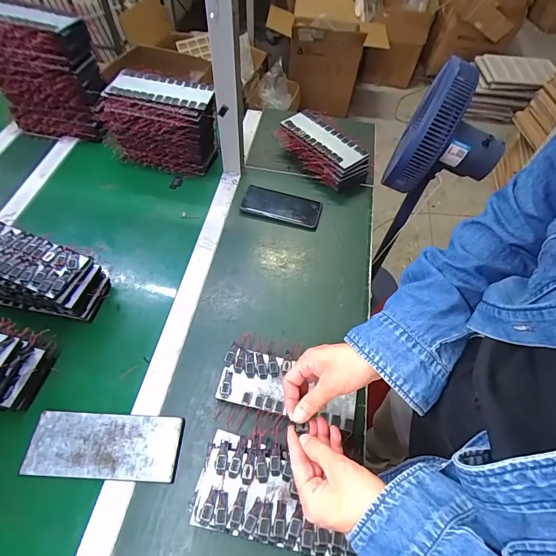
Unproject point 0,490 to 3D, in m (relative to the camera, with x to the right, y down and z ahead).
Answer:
(-0.350, 0.268, 0.440)

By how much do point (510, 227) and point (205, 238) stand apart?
495 mm

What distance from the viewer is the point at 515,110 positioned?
6.964ft

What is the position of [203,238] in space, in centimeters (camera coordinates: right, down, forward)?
(-14.5, -7.7, 67.7)

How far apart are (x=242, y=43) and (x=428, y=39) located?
1.21 m

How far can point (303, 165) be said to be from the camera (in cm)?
77.0

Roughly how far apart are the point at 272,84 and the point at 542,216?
5.979ft

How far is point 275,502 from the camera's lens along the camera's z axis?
0.42m

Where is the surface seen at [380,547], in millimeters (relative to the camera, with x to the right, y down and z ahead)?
(87, 229, 297)

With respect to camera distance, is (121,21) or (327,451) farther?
(121,21)

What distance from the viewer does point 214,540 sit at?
429mm

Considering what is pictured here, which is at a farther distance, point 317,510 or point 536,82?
point 536,82

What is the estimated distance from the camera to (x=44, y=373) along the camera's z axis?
515mm

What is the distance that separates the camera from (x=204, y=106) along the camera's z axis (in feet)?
2.22

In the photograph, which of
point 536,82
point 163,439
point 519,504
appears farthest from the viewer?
point 536,82

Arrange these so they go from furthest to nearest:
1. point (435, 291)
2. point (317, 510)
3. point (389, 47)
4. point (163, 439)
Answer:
1. point (389, 47)
2. point (163, 439)
3. point (435, 291)
4. point (317, 510)

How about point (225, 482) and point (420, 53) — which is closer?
point (225, 482)

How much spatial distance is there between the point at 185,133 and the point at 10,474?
61.6 cm

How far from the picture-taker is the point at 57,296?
50.1 centimetres

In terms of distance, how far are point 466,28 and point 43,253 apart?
8.472ft

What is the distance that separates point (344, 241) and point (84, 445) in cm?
54.7

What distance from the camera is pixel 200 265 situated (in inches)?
25.29

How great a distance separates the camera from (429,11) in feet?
7.17
